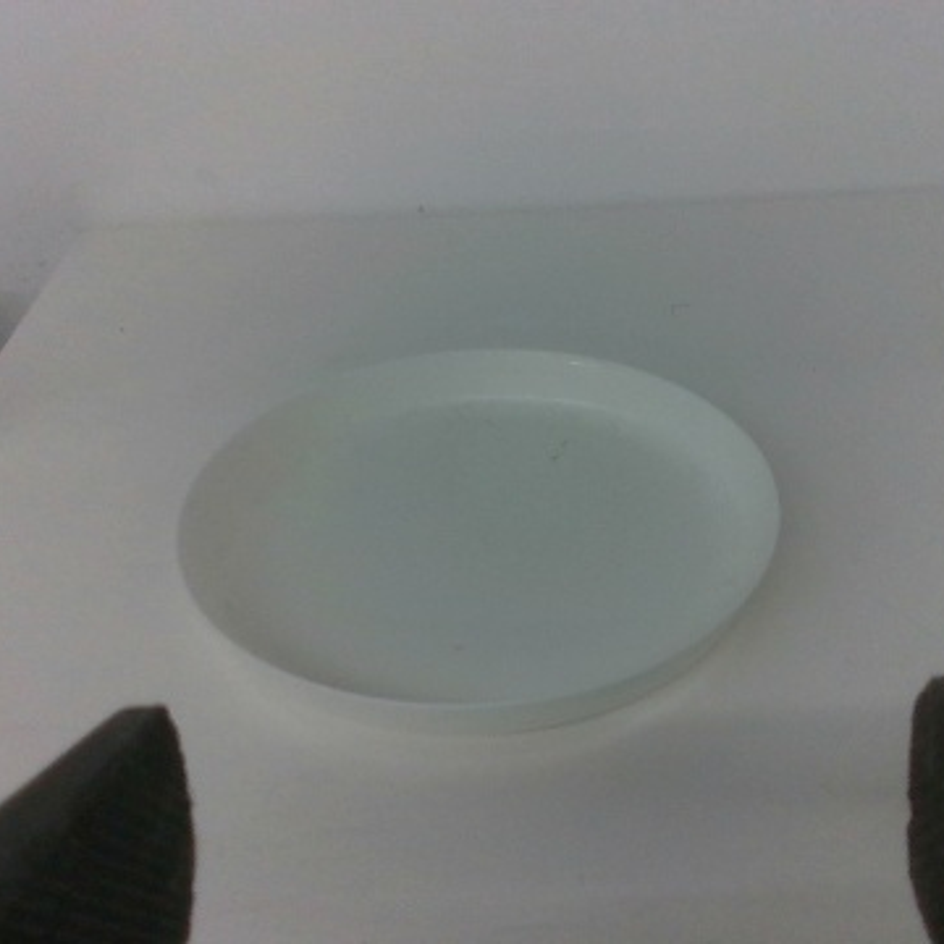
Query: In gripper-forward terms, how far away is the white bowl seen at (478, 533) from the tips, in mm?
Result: 256 mm.
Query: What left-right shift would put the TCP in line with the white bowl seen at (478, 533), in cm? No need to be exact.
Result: Left by 2 cm.
